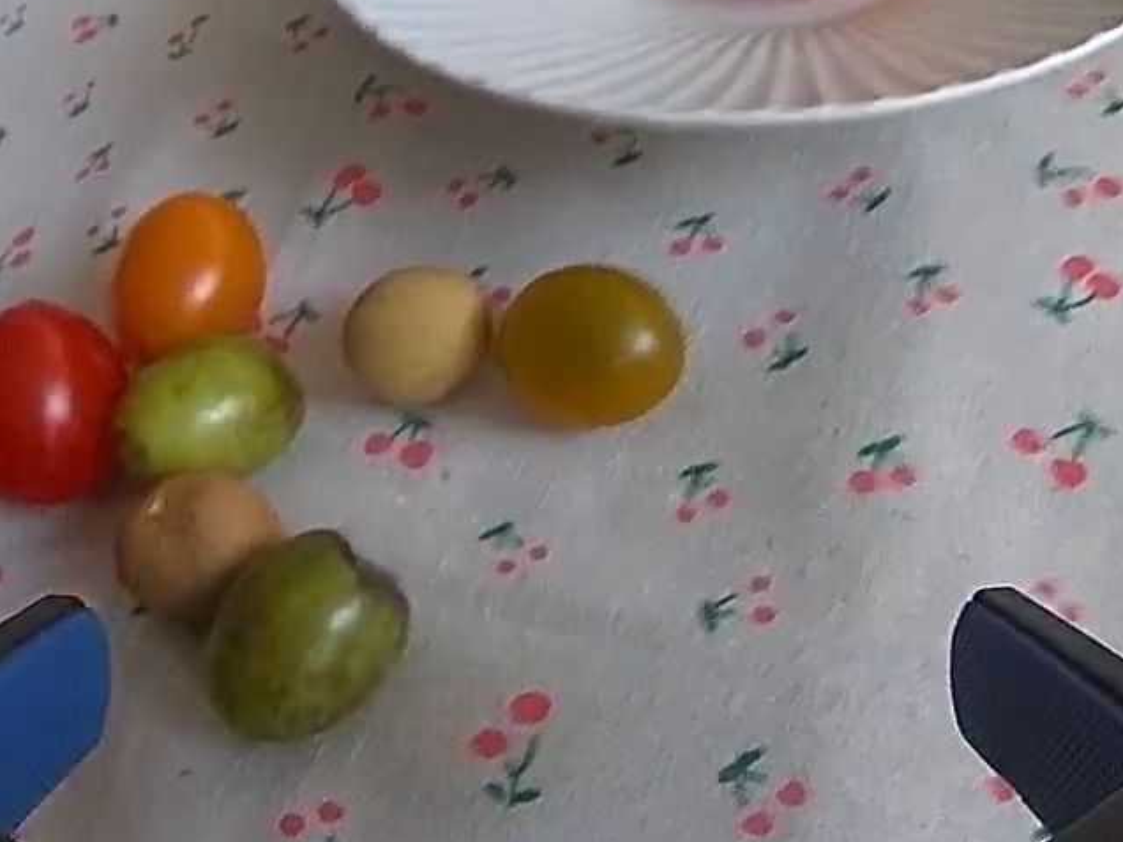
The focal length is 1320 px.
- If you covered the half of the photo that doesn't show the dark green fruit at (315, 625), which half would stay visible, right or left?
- Left
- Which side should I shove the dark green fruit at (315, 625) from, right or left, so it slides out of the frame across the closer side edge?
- Right
